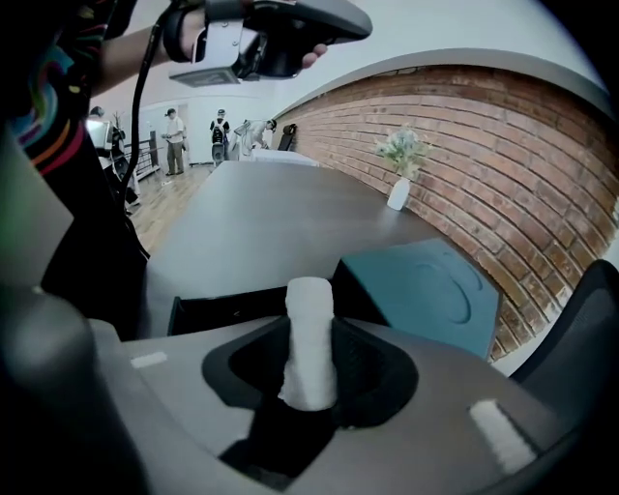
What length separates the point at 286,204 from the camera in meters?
0.356

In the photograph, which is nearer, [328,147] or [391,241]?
[391,241]

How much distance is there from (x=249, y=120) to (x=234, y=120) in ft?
5.675

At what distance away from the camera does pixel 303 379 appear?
0.079 m

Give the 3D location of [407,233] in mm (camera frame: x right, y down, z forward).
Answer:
(265, -30, 362)

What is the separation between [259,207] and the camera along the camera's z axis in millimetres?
318

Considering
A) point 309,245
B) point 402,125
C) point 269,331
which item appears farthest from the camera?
point 402,125

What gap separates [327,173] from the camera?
806 millimetres

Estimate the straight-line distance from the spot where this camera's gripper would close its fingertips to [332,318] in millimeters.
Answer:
23

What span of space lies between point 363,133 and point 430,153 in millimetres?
461

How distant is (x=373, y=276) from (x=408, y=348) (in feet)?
0.224

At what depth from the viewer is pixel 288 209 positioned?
1.095ft

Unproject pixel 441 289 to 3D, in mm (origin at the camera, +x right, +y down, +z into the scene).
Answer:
(131, 46, 115)

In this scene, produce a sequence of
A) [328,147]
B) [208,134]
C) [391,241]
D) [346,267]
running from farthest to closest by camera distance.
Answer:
[208,134] > [328,147] > [391,241] > [346,267]

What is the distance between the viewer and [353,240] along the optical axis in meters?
0.278

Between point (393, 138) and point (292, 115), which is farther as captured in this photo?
point (292, 115)

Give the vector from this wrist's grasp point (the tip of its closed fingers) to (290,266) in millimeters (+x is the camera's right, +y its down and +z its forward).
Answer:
(-22, -23, 88)

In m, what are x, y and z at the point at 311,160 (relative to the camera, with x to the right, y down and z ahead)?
(0.000, -0.786, 1.267)

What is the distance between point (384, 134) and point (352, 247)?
0.735 meters

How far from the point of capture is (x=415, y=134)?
0.372m

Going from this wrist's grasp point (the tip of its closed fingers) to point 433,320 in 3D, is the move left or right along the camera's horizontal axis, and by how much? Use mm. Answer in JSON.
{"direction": "right", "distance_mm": 103}

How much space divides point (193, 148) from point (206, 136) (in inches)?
20.57

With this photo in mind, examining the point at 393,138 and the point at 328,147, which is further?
the point at 328,147

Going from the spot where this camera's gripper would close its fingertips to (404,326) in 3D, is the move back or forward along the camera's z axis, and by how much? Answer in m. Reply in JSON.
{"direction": "back", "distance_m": 0.024}

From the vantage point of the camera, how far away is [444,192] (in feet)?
1.363

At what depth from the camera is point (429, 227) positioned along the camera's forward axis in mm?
447

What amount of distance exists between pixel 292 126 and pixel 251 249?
2.285m
